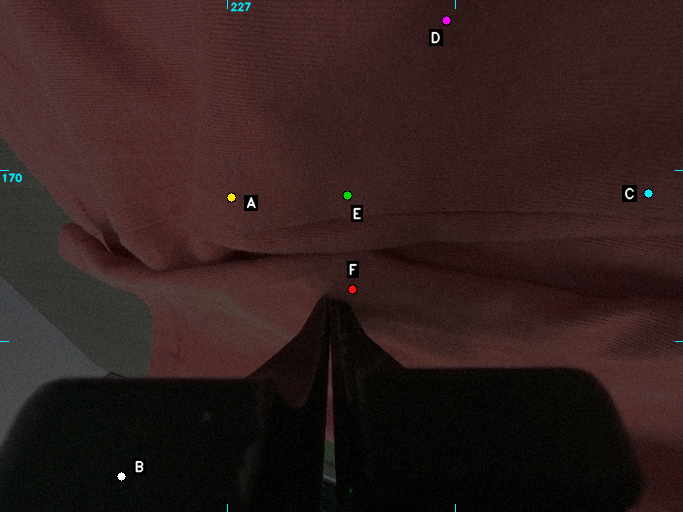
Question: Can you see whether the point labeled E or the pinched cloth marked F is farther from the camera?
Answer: The pinched cloth marked F

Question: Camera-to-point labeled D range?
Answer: About 0.067 metres

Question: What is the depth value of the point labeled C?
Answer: About 0.071 metres

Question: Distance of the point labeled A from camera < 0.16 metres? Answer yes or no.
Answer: Yes

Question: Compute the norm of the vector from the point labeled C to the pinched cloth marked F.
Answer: About 0.080 metres

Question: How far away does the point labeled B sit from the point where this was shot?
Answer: About 0.029 metres

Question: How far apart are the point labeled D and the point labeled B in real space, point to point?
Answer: About 0.073 metres

